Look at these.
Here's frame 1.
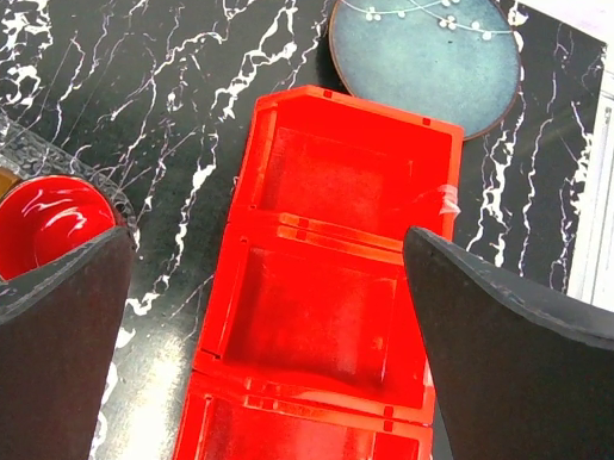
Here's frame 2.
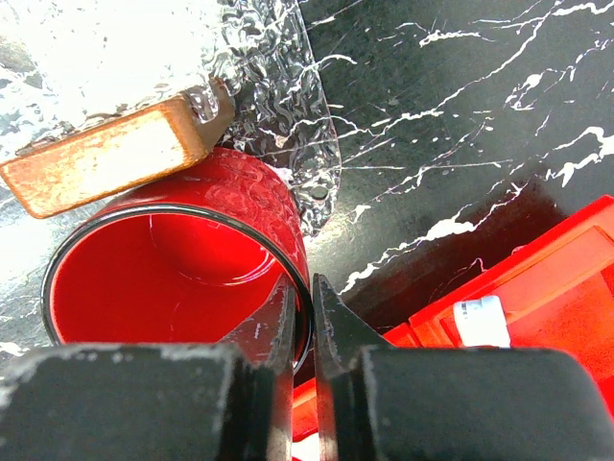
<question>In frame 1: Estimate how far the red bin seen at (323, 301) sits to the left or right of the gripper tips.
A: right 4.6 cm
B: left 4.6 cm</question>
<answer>A</answer>
